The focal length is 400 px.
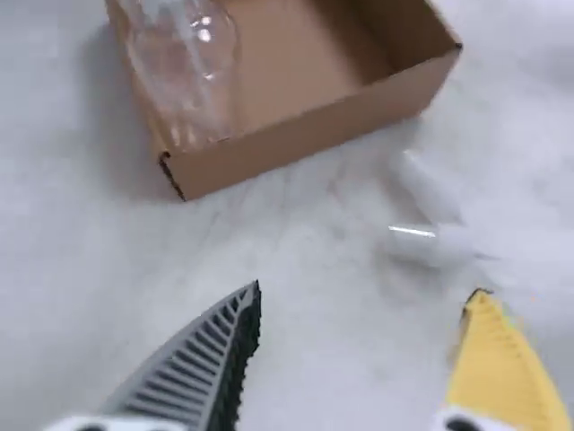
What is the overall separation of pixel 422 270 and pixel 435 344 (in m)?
0.041

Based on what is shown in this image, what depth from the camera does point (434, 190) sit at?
0.251 m

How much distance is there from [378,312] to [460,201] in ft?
0.297

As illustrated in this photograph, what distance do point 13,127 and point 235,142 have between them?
0.181 metres

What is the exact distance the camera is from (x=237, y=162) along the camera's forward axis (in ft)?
0.772

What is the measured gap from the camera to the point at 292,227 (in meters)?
0.246

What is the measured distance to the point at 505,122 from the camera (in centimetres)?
27.8

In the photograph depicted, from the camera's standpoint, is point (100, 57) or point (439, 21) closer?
point (439, 21)

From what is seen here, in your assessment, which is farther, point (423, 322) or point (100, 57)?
point (100, 57)

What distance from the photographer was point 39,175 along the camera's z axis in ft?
0.878

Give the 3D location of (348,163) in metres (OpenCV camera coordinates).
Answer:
(0.039, -0.035, 0.265)

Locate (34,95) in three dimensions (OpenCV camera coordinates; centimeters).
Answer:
(-18.5, -8.8, 29.6)

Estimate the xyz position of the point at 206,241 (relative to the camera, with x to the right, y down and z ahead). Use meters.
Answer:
(-0.049, 0.015, 0.244)

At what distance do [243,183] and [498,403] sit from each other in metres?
0.201

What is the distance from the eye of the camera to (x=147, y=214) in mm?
255

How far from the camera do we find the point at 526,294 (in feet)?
0.767

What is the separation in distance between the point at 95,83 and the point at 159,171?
0.093 m

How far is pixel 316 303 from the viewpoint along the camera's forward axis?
0.760 feet

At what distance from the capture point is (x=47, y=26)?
319 mm

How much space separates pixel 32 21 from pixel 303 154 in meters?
0.250
